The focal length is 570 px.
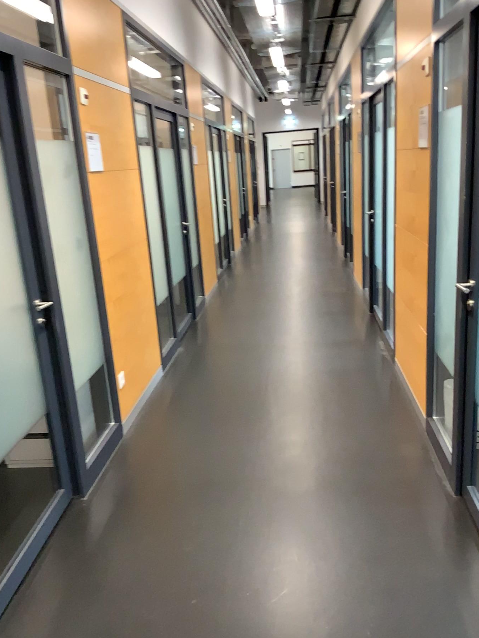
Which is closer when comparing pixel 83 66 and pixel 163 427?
pixel 83 66

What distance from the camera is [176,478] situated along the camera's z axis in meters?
2.99

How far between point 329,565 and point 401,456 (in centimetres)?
94

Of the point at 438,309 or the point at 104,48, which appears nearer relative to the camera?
the point at 438,309

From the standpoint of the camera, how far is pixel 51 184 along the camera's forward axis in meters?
2.77

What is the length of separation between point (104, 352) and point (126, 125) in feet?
5.51

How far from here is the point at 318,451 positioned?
3.15 metres

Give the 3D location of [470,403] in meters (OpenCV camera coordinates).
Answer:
(1.02, 0.37, 2.50)

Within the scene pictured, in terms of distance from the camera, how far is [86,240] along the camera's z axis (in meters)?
3.10

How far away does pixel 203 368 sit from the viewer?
458cm

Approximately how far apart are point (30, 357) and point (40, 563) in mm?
863

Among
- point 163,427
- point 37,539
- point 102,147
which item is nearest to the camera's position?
point 37,539

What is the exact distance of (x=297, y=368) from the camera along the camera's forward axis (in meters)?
4.41

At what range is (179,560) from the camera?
237 cm

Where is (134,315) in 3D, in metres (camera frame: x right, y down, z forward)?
(-0.70, -0.03, 3.80)

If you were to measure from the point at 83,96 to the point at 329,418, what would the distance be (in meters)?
2.35

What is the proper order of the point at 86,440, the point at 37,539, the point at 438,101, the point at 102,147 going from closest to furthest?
1. the point at 438,101
2. the point at 37,539
3. the point at 86,440
4. the point at 102,147

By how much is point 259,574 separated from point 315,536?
0.32m

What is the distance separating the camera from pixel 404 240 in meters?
3.45

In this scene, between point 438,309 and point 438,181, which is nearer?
point 438,181

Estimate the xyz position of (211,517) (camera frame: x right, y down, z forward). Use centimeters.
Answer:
(-13, 91, 263)

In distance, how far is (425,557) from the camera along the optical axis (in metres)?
2.27

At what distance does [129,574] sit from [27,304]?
3.96 feet
